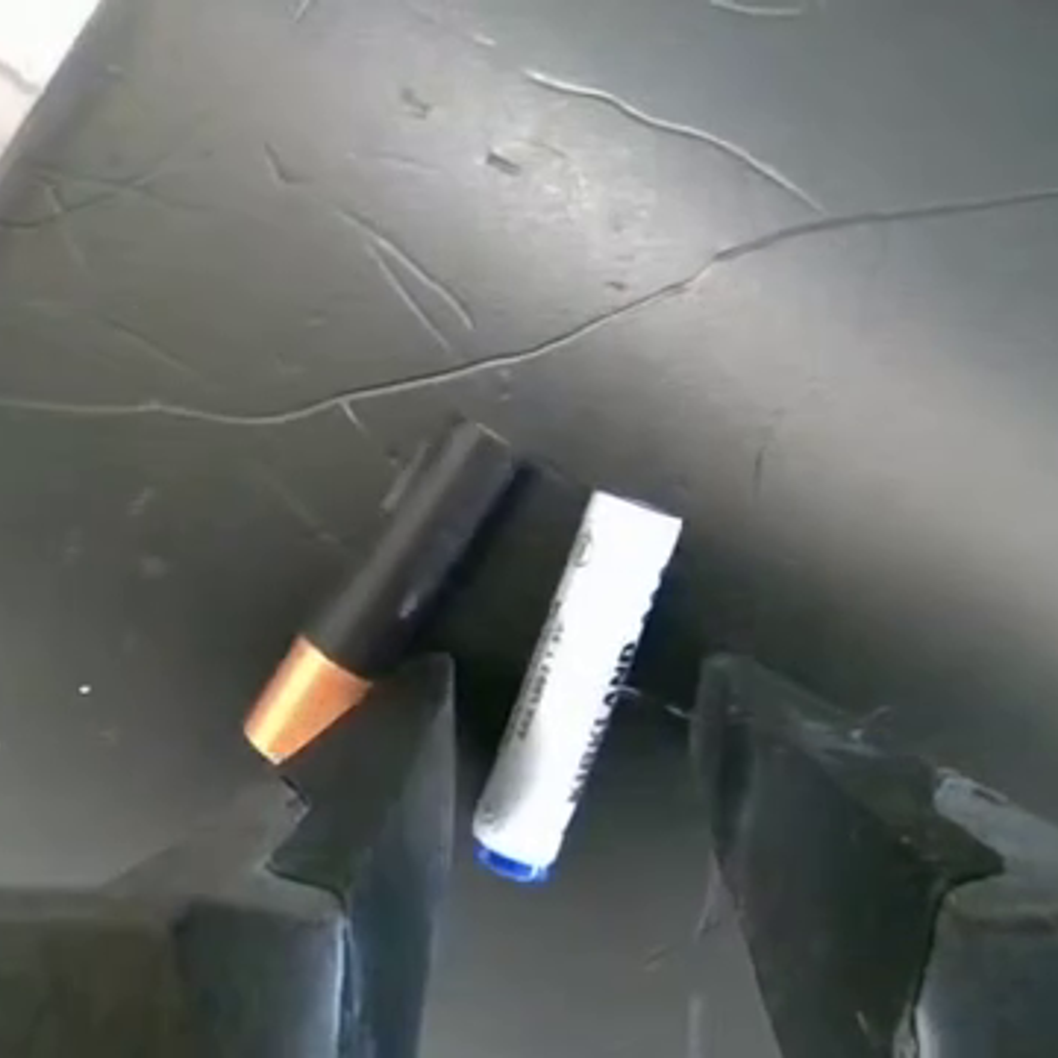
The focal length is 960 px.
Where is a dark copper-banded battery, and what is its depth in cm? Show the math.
Position in the image: (360, 633)
Edges: (274, 759), (489, 436)
Apparent span = √((489 − 274)² + (759 − 436)²) = 388 px
True span ≈ 4.3 cm
Distance = focal length × true span ÷ apparent span = 960 × 4.3 ÷ 388 = 10.6 cm
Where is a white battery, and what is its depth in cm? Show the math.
Position in the image: (627, 533)
Edges: (505, 873), (639, 506)
Apparent span = √((639 − 505)² + (873 − 506)²) = 391 px
True span ≈ 4.3 cm
Distance = focal length × true span ÷ apparent span = 960 × 4.3 ÷ 391 = 10.6 cm
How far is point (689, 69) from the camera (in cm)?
10.1
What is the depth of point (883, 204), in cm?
10.1
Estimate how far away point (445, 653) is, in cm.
10.7
